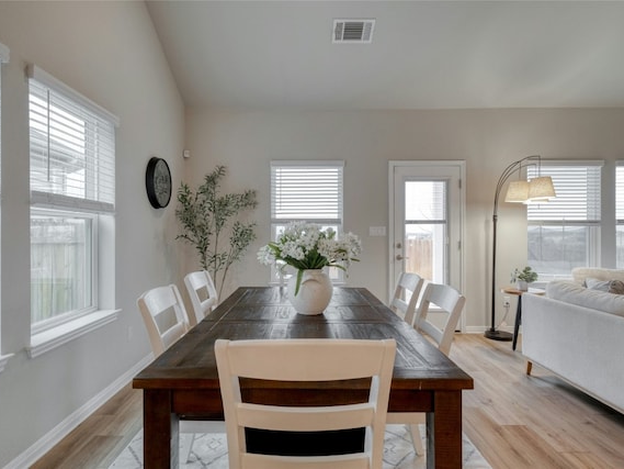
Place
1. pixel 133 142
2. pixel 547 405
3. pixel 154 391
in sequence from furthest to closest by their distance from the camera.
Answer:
1. pixel 133 142
2. pixel 547 405
3. pixel 154 391

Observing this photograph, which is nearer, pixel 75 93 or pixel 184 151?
pixel 75 93

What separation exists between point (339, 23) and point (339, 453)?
3331 mm

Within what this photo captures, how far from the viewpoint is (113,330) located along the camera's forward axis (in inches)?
105

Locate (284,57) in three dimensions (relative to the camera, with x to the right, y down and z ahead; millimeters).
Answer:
(-278, -1767, 3694)

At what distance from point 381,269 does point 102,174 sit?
303 centimetres

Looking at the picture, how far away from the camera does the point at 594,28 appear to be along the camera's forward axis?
349 cm

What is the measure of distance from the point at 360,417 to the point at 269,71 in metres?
3.69

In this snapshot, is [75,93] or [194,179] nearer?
[75,93]

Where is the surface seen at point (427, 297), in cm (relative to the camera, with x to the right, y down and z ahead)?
(58, 32, 189)

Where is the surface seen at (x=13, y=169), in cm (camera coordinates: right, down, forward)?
(-143, -31, 173)

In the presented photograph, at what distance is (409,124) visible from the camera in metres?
4.37

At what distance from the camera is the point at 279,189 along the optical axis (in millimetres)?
4368

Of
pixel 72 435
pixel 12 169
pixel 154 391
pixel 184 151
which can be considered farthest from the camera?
pixel 184 151

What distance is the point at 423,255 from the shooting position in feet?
14.4

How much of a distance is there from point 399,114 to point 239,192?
209cm

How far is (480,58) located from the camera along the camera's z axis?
376 cm

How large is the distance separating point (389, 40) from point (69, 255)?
327 cm

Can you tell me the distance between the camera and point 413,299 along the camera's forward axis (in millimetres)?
2105

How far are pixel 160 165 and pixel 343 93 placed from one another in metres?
2.11

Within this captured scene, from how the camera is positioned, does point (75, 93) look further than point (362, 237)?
No

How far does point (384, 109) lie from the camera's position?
4357 mm

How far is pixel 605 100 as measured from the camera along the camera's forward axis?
4311mm
